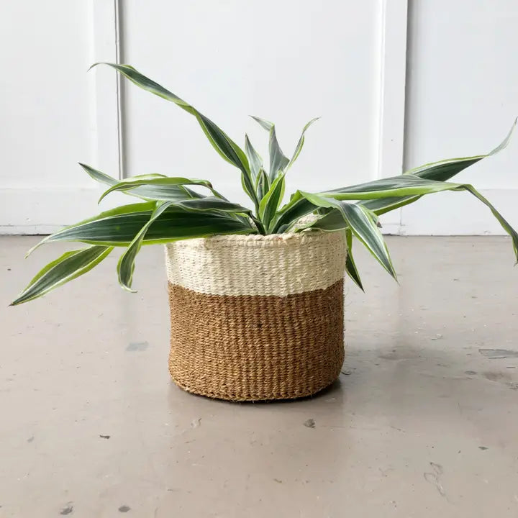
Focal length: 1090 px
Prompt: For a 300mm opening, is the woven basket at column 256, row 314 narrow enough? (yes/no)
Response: yes

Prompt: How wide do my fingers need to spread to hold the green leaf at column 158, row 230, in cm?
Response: 4.6cm

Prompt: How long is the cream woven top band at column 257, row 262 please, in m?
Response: 0.203m

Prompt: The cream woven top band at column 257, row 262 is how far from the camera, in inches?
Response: 49.1in

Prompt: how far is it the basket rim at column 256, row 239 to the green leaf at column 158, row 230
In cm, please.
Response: 11.1cm

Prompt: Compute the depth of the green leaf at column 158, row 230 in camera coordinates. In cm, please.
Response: 122.8cm

